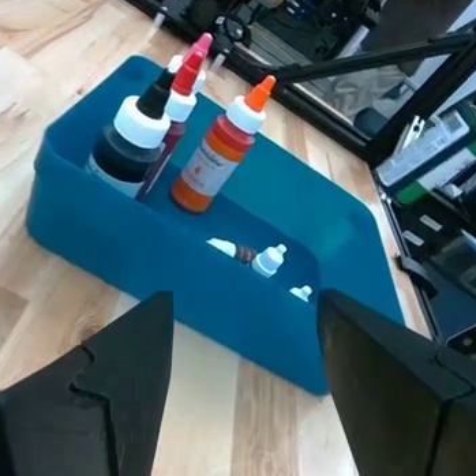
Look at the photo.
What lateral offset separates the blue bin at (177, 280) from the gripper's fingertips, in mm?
I'd say 29 millimeters left.
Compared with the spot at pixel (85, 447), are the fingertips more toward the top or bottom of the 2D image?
The fingertips are nearer the top of the 2D image than the spot at pixel (85, 447).
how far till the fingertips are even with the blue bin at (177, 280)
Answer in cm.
13.6 centimeters along the approach axis.
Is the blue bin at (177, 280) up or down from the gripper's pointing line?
You'd move down.
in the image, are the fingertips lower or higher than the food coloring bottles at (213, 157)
In the image, the fingertips appear lower than the food coloring bottles at (213, 157).
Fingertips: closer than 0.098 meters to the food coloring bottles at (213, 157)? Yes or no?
No
